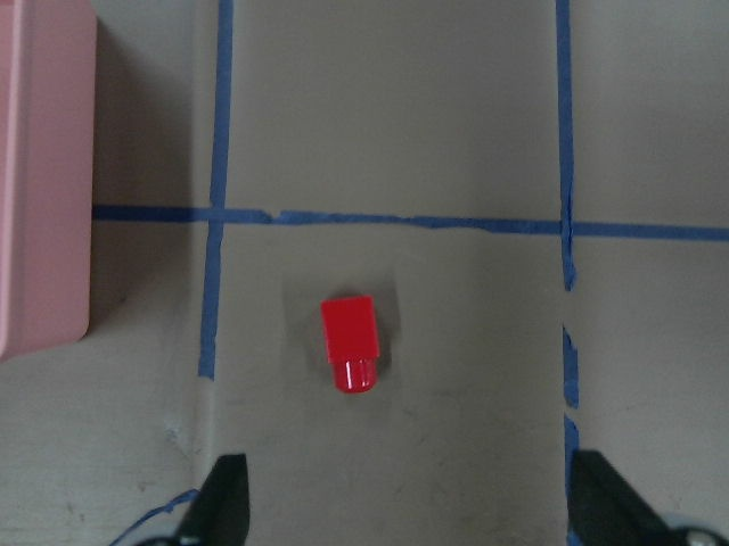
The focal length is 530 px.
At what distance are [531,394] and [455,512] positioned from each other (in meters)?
0.091

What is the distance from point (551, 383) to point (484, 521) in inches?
3.90

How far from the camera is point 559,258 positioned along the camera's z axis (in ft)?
1.191

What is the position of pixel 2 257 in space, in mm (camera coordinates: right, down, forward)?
(-161, -7, 233)

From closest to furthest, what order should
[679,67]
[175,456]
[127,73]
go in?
1. [175,456]
2. [127,73]
3. [679,67]

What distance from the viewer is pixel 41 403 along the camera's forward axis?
329 mm

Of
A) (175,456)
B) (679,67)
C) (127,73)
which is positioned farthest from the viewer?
(679,67)

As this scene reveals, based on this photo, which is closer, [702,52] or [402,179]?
[402,179]

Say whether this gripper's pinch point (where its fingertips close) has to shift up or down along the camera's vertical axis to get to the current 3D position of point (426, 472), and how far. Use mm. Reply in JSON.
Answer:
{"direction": "down", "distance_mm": 71}

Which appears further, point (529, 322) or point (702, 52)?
point (702, 52)

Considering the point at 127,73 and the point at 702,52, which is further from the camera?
the point at 702,52

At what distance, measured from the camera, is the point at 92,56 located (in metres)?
0.342

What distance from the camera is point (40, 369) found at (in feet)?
1.088

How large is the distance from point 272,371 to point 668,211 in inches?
11.60

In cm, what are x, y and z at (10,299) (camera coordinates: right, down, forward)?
(-15.8, 1.2, 23.5)

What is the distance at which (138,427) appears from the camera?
332 millimetres

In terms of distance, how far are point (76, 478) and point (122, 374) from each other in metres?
0.068

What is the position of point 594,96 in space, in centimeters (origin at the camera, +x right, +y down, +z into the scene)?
(16.2, -12.6, 37.7)

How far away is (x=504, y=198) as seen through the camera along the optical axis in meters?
0.365

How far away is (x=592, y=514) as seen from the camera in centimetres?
13.0

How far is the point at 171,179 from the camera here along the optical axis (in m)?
0.350

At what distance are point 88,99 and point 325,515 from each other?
303mm

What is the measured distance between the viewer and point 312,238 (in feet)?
1.157

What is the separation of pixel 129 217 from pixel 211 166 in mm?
63

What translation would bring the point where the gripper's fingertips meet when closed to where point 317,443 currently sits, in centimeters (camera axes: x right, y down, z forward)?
(-4.3, 5.1, 17.8)

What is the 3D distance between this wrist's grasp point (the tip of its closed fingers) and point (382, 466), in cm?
19.2

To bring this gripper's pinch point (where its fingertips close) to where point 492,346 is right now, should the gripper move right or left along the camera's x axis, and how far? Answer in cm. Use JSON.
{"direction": "right", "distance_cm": 7.2}
